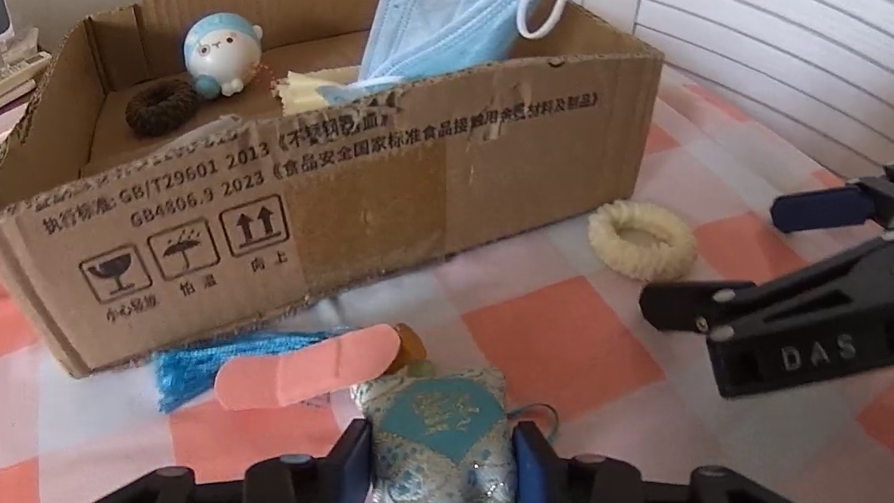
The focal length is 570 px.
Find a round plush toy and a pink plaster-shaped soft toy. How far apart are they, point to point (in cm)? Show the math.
Round plush toy: pixel (224, 52), depth ≈ 27.4 cm
Pink plaster-shaped soft toy: pixel (308, 371), depth ≈ 16.5 cm
Difference in the image plane ≈ 17.7 cm
Depth difference = 27.4 - 16.5 = 10.9 cm
Straight-line distance = √(difference in the image plane² + depth difference²) = √(17.7² + 10.9²) = 20.8 cm
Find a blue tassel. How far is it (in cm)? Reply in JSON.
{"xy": [209, 371], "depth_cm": 18.2}
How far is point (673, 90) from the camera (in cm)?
33.4
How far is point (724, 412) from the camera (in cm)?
17.6
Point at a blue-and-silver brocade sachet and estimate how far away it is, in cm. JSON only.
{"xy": [444, 458], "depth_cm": 13.3}
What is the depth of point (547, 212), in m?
0.227
